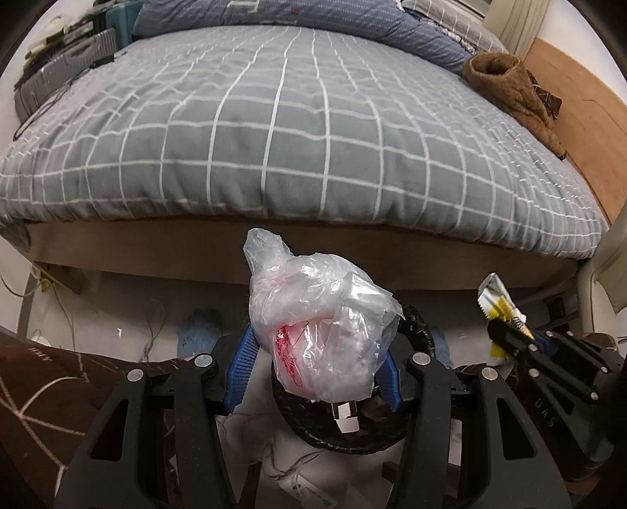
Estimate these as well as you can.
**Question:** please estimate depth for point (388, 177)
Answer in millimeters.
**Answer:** 194

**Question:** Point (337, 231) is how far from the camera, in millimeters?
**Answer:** 258

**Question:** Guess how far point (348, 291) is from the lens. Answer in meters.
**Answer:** 0.083

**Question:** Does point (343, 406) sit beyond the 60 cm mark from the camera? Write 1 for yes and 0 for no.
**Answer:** 0

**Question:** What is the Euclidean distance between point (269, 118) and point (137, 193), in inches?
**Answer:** 5.5

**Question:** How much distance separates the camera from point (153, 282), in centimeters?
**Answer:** 59.3

